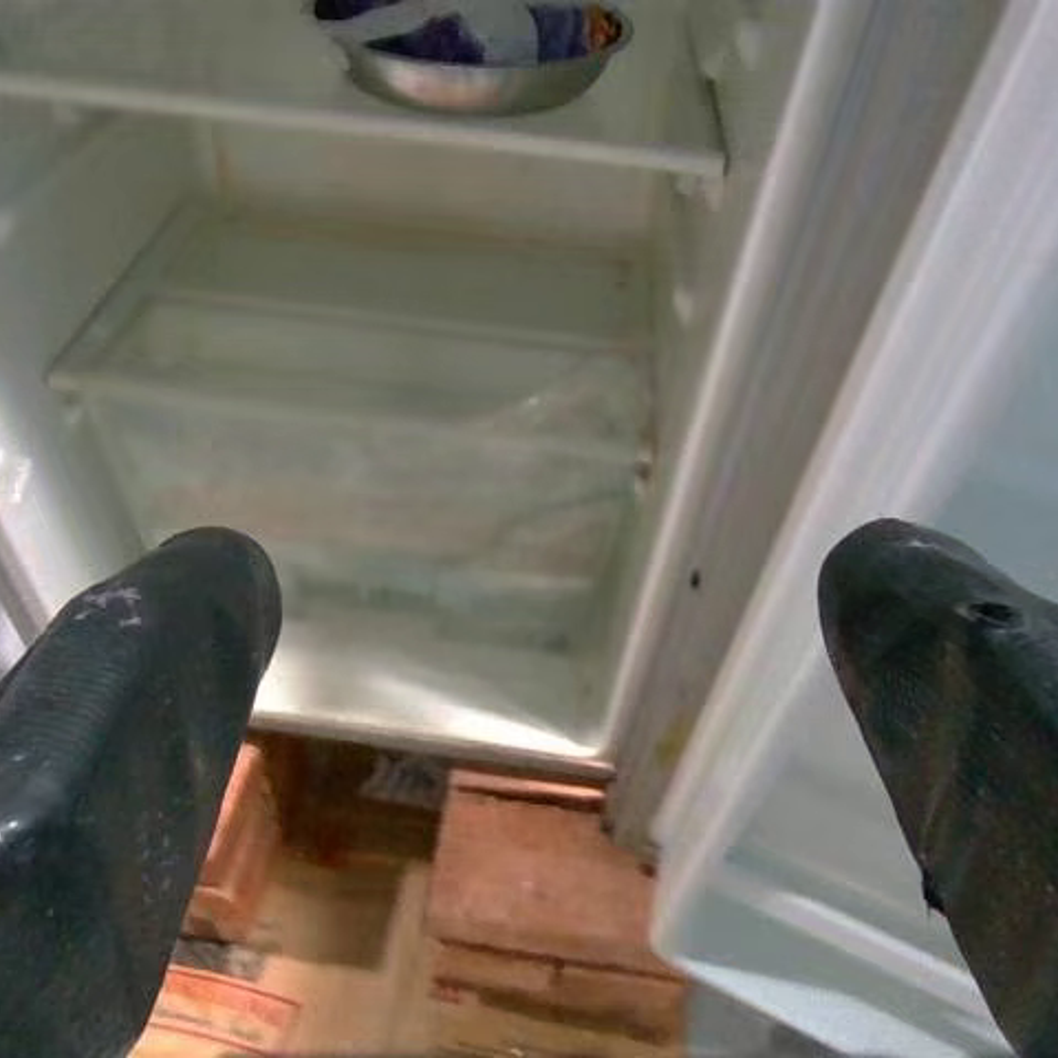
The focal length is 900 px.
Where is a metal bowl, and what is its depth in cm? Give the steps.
Pixel: (413, 82)
Endpoints: (363, 86), (612, 56)
Apparent size = sqrt((612 - 363)^2 + (86 - 56)^2) = 251 px
True size ≈ 12.1 cm
Depth = focal length * true size / apparent size = 900 * 12.1 / 251 = 43.4 cm
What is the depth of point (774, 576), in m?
0.346
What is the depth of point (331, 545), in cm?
66.6
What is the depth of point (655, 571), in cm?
51.4
